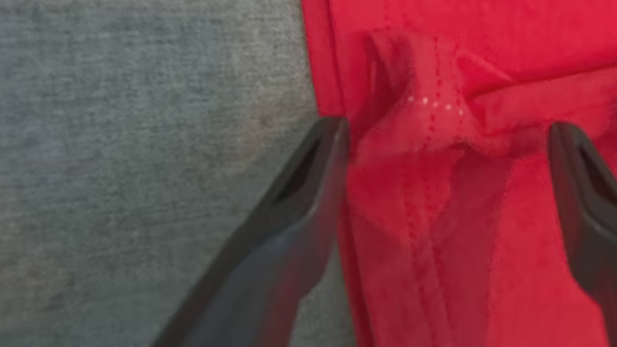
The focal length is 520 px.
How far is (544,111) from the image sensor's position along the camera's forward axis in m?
0.118

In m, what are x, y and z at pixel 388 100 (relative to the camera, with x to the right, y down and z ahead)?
(0.017, -0.016, 0.112)

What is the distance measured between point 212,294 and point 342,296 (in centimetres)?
5.2

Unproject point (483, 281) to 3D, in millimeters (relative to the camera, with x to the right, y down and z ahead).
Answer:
(42, 27, 126)

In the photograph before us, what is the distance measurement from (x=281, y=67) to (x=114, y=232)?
0.044 m

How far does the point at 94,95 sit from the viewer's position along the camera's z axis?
10.5 centimetres

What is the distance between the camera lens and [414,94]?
0.350 ft

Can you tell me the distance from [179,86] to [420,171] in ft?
0.174

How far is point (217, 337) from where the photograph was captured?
7.3 cm

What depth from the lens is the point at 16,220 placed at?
10.8 cm

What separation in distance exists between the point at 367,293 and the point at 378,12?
0.062 m

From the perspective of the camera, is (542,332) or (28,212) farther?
(542,332)

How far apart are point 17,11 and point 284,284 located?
68mm

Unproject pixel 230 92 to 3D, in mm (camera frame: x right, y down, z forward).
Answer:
(-15, -16, 108)

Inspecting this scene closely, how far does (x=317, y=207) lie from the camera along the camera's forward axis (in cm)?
8.9

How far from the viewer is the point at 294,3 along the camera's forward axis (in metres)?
0.107

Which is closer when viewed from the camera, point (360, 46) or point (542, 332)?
point (360, 46)

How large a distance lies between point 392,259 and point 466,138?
0.032 metres

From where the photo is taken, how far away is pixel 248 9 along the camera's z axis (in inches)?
4.17

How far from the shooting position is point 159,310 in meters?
0.115
